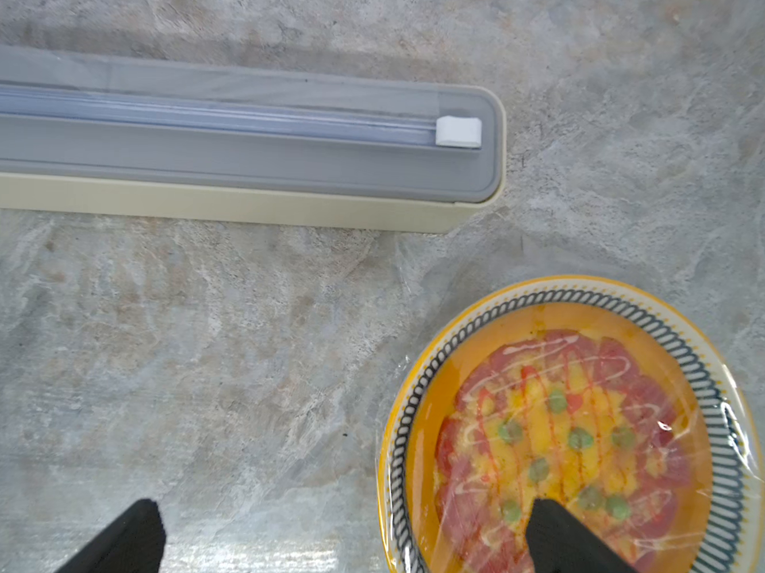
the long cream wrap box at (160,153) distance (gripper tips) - 6 inches.
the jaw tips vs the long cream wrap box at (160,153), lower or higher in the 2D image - Lower.
